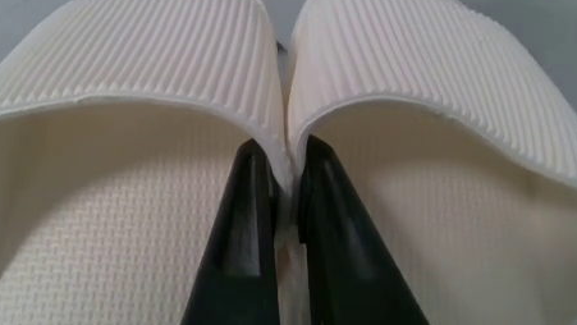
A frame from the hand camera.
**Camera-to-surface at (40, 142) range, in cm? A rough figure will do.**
Approximately 14 cm

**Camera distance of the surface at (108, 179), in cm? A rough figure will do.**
Approximately 14 cm

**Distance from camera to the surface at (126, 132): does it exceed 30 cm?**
No

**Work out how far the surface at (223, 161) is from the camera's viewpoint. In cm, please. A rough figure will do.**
Approximately 15 cm

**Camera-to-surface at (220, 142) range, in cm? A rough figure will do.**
Approximately 15 cm

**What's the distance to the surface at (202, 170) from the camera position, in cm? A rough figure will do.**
Approximately 15 cm

